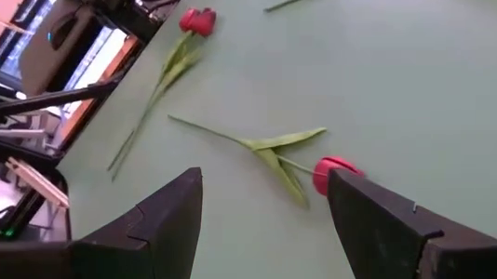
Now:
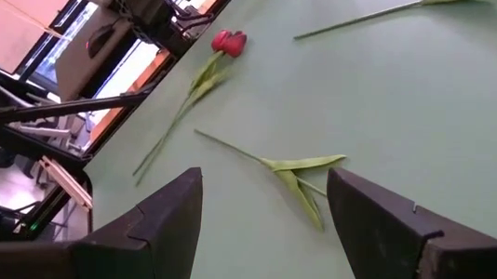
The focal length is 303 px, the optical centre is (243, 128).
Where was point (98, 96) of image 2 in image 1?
[66, 89]
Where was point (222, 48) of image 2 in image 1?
[191, 28]
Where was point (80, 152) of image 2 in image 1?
[54, 151]
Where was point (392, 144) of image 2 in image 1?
[374, 112]
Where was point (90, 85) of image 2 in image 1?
[57, 79]
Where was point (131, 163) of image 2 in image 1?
[106, 156]
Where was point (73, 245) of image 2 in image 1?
on the gripper
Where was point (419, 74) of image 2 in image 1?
[397, 36]
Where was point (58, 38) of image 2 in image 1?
[21, 34]
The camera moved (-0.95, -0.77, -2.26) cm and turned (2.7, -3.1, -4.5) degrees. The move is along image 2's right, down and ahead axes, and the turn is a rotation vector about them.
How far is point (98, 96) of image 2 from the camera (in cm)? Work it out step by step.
Same point in image 1: (66, 89)
Lens distortion: small
Without the rotation = (66, 89) rotated by (-2.7, 3.1, 4.5) degrees = (91, 92)
Shift in x = 91 - 98 = -7 px, too small to triangulate
Depth by eye ≈ 96.5 cm
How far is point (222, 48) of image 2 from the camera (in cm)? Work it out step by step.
Same point in image 1: (191, 28)
Lens distortion: small
Without the rotation = (191, 28) rotated by (-2.7, 3.1, 4.5) degrees = (216, 41)
Shift in y = 41 - 48 = -7 px, too small to triangulate
Depth by eye ≈ 55.3 cm
